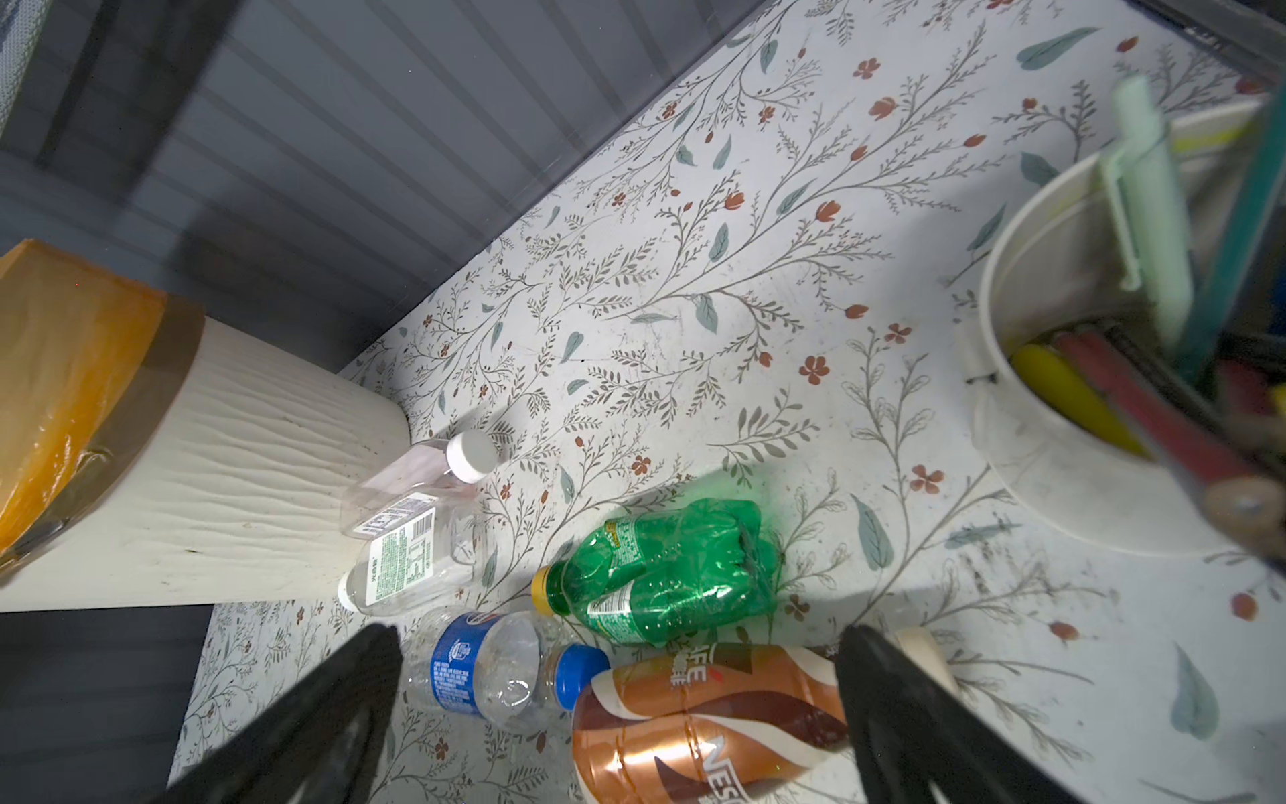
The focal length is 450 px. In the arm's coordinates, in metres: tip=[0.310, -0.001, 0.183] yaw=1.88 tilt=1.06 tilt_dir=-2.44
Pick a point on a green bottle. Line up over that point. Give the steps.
Green bottle: pixel (667, 573)
Where the gripper would land: (804, 649)
Offset right in the image ≈ -0.060 m
Offset up in the image ≈ 0.031 m
Image right, in the arm's axes = (cos(yaw), sin(yaw)) = (cos(1.88), sin(1.88)) = (-0.304, 0.953)
Image up, in the arm's axes = (-sin(yaw), cos(yaw)) = (-0.953, -0.304)
Move = offset right × image right + offset up × image up = -0.060 × (-0.304, 0.953) + 0.031 × (-0.953, -0.304) = (-0.011, -0.067) m
Goal = tip + move = (0.310, -0.001) + (-0.011, -0.067) = (0.299, -0.068) m
Length of the move = √((-0.011)² + (-0.067)²) = 0.068 m
Lined up before moving (within 0.02 m)? 0.068 ≥ 0.02, so no
